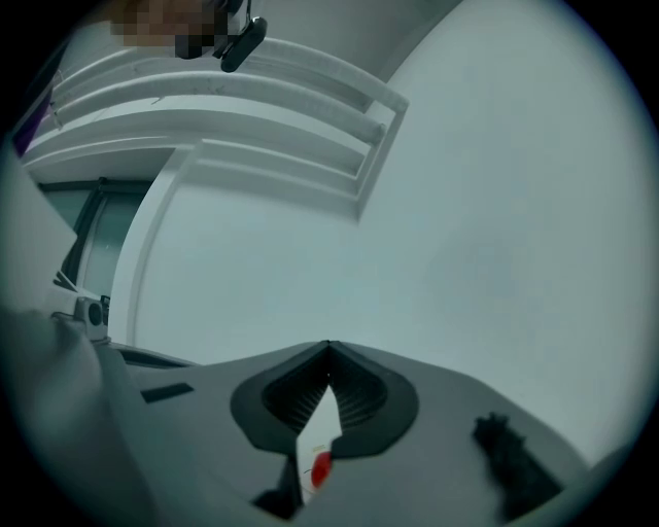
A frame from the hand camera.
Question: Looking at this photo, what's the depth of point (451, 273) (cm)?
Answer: Somewhere near 33.5 cm.

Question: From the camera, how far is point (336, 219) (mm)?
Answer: Looks like 789 mm.

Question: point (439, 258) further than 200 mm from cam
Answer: yes

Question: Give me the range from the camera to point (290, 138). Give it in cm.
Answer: Roughly 73.9 cm from the viewpoint.

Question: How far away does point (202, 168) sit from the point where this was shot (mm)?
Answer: That's 558 mm.

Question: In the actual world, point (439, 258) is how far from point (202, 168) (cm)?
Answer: Looks like 103.6 cm.

